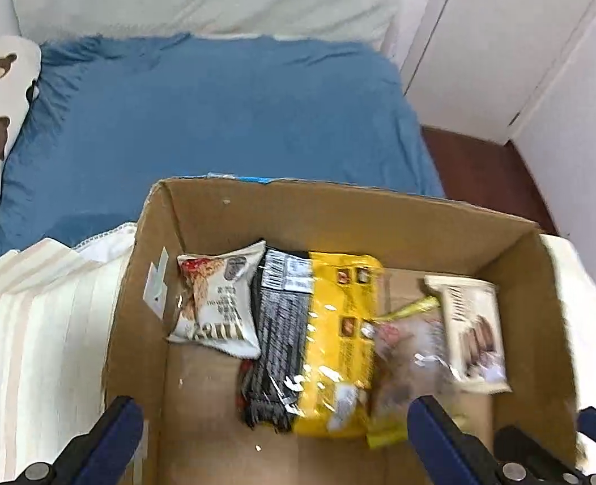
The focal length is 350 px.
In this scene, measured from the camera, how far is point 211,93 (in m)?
1.15

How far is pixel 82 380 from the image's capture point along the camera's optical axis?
0.775 feet

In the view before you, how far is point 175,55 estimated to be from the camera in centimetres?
123.1

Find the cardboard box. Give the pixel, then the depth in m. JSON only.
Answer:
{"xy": [135, 367], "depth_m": 0.207}

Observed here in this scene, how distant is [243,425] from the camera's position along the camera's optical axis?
0.831 ft

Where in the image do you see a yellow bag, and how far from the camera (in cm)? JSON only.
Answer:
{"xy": [341, 333], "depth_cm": 27.2}

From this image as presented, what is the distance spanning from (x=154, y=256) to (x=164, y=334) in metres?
0.07

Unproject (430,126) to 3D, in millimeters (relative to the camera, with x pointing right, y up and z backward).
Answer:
(742, 670, -1787)

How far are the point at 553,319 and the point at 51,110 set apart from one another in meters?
1.34

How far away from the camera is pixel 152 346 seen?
0.784ft

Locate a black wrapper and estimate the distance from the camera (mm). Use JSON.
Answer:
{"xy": [279, 344], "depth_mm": 262}

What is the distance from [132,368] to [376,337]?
0.643ft

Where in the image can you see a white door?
[513,17]

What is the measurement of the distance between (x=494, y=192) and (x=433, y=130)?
18.60 inches

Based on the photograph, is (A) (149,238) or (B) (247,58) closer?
(A) (149,238)

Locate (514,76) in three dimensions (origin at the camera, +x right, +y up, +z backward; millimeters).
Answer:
(1123, 904, -1399)

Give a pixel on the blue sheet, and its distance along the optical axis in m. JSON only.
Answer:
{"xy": [214, 113], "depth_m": 1.099}

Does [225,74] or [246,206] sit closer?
[246,206]

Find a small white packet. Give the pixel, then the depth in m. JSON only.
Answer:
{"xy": [217, 296], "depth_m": 0.266}

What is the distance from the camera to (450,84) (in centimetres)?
152.8

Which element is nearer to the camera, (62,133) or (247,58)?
(62,133)

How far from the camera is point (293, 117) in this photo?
1162mm

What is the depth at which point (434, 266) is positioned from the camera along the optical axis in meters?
0.34
